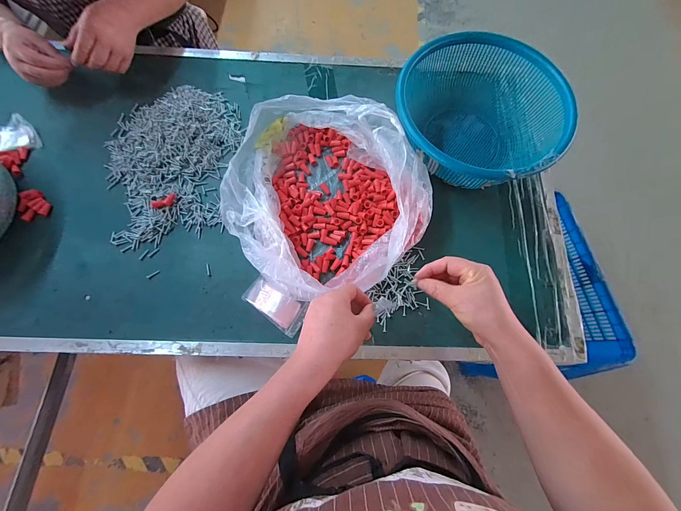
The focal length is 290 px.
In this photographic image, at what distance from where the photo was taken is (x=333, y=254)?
0.501 m

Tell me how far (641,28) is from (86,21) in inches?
79.37

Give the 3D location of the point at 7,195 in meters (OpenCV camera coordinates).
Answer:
(-0.544, -0.097, 0.478)

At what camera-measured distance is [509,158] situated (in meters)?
0.563

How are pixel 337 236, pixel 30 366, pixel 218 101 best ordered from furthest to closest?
pixel 30 366
pixel 218 101
pixel 337 236

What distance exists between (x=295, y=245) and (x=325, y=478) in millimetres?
319

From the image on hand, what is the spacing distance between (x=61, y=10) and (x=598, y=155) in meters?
1.972

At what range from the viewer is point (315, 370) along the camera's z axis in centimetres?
30.0

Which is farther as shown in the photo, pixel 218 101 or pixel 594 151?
pixel 594 151

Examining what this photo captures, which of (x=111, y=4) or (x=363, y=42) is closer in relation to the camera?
(x=111, y=4)

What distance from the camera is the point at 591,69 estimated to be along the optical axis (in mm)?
1347

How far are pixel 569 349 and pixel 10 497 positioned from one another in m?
1.522

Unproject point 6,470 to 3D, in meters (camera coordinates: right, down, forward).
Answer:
(-1.206, 0.774, 1.057)

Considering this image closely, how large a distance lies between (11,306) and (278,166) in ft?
1.562

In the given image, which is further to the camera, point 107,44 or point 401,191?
point 107,44

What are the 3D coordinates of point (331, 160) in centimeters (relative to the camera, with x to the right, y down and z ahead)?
(-1.6, -17.7, 54.9)

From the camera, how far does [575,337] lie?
47.6cm

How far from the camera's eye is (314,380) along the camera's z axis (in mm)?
300

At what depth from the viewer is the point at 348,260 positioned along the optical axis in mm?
492

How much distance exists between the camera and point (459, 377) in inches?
45.56

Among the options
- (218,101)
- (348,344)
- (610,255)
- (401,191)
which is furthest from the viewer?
(610,255)

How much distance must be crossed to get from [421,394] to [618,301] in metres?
1.407

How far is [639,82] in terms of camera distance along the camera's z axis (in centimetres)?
120.8
